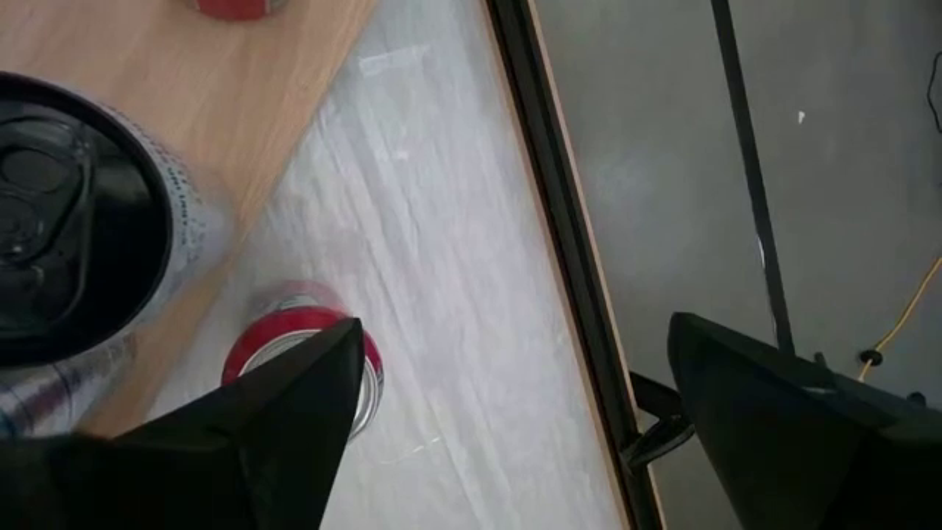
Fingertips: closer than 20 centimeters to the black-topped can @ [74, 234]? Yes.
